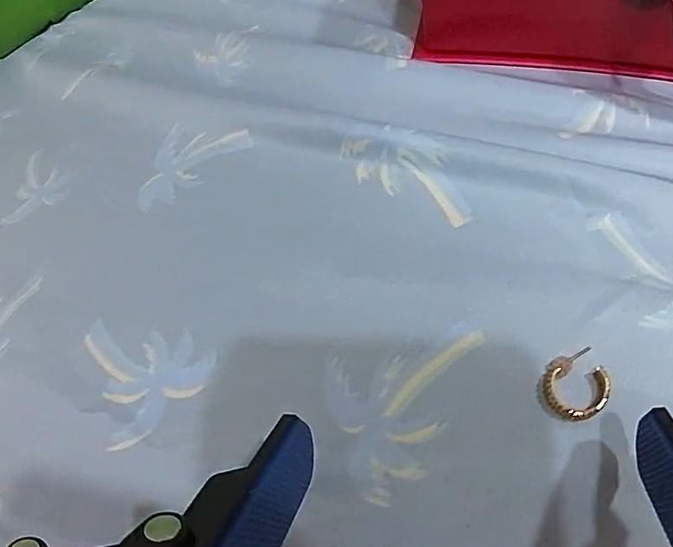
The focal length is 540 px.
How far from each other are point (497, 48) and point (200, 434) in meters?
0.194

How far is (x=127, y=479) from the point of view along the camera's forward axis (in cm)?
14.0

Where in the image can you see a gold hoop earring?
(575,392)

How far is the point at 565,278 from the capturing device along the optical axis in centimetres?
14.9

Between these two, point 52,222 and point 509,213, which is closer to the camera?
point 509,213

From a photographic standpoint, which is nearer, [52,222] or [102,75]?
[52,222]

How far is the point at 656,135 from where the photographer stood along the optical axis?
0.576 ft

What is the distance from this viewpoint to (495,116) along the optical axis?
0.636 feet

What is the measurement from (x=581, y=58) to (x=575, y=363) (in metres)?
0.147

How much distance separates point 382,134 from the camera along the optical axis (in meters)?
0.197

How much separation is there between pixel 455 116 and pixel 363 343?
100mm

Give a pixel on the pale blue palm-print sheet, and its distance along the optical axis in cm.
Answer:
(383, 230), 17.2 cm

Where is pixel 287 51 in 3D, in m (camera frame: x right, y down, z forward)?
(-0.028, -0.105, 0.244)

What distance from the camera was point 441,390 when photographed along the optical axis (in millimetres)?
138

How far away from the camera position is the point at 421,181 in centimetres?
18.1

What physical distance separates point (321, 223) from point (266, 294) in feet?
0.100

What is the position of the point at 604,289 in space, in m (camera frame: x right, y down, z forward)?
(0.079, 0.005, 0.144)

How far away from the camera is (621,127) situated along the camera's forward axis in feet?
0.593

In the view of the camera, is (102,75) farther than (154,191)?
Yes
